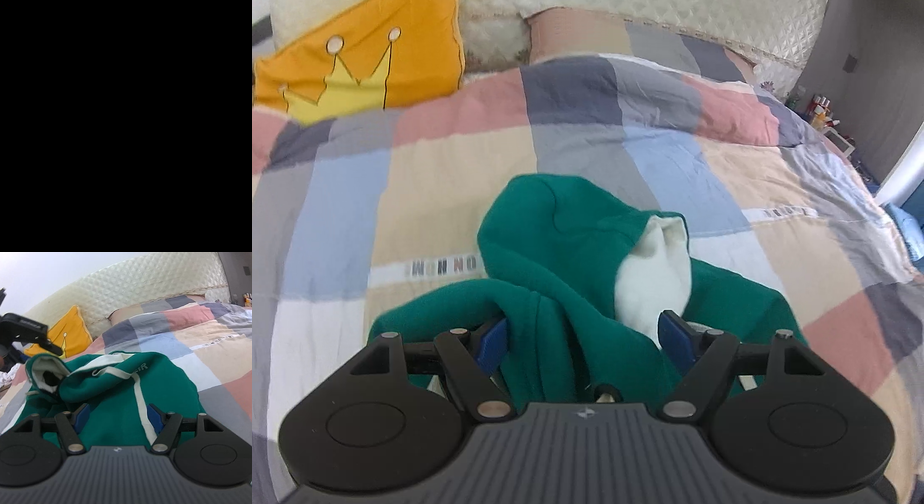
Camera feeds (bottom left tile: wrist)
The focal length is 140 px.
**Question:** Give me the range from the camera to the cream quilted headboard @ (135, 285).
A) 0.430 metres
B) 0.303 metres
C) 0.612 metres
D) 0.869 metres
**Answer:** D

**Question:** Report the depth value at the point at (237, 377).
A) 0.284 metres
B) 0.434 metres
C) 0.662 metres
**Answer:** A

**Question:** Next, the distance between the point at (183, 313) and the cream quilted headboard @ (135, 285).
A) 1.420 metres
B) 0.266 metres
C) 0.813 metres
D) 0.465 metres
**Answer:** D

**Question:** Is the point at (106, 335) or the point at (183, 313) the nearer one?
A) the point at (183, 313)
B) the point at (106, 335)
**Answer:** A

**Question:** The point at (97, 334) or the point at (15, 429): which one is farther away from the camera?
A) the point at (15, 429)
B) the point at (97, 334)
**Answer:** B

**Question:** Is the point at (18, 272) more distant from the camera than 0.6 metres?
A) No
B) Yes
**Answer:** B

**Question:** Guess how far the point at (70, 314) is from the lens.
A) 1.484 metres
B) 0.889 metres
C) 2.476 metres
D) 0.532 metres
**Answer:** B

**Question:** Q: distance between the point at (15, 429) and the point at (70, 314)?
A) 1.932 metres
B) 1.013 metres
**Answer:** B

